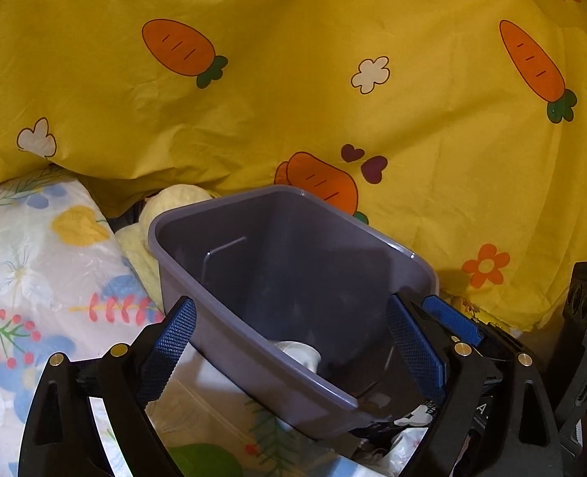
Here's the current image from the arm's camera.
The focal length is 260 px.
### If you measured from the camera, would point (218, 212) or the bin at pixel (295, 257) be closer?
Point (218, 212).

